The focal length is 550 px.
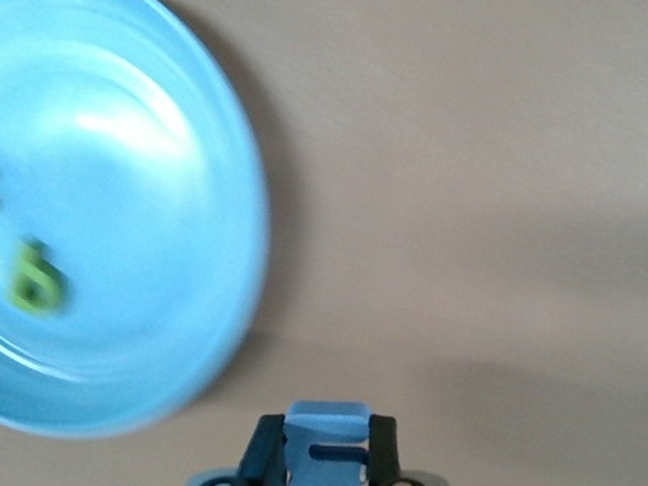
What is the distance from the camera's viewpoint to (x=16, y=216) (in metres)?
0.26

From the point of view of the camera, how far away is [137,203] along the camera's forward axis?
247 millimetres

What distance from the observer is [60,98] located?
0.25 meters

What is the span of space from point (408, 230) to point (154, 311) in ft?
0.39

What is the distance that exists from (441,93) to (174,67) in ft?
0.36

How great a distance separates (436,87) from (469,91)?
13 millimetres

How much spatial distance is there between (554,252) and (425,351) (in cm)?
6.8

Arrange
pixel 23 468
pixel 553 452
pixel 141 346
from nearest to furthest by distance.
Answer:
pixel 553 452
pixel 141 346
pixel 23 468

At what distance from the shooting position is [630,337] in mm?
217

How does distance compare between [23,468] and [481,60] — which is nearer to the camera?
[481,60]

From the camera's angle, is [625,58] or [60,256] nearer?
[625,58]

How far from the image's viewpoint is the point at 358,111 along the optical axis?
0.23m

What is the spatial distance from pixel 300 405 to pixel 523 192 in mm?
126

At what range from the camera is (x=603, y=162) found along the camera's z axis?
210mm

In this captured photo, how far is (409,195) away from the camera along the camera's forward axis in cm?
22.6

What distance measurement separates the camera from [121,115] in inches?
9.58

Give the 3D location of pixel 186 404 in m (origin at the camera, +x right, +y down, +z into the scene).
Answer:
(-0.064, 0.076, 0.261)

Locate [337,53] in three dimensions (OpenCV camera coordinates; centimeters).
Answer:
(0.6, -7.6, 22.4)

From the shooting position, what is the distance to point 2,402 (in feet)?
0.84

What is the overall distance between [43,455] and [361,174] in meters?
0.22

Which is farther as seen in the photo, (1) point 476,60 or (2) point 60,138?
(2) point 60,138

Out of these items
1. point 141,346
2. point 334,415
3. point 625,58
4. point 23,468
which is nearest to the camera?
point 334,415

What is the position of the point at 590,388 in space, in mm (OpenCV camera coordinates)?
(112, 61, 223)
